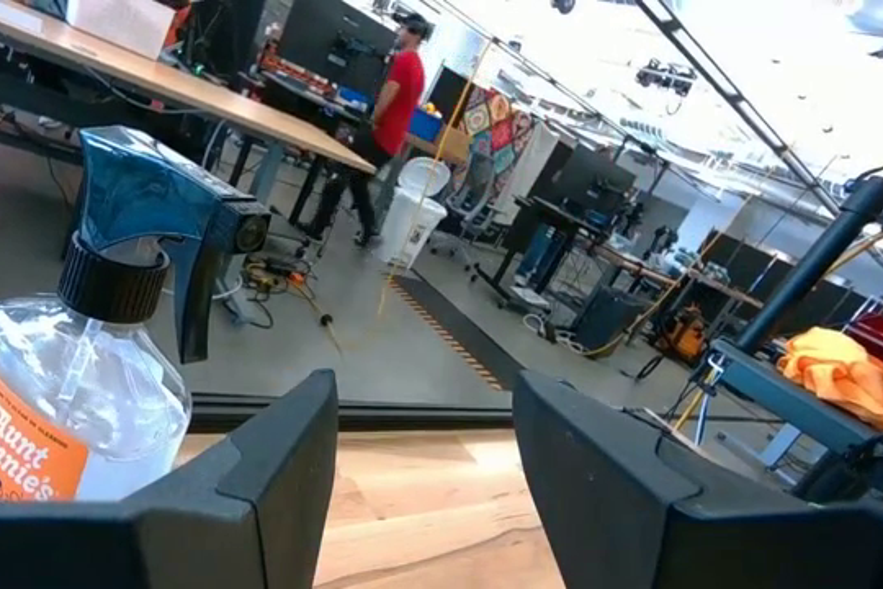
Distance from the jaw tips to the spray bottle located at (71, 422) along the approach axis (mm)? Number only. 50
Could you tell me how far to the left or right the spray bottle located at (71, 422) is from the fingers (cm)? left: 11.0
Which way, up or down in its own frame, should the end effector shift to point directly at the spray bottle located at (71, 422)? down
